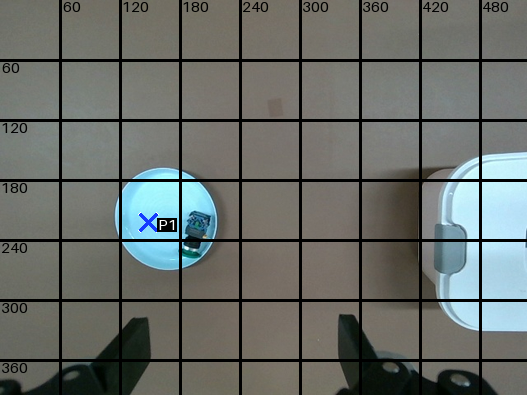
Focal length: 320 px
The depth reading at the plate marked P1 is 584 mm.
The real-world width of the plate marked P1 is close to 187 mm.
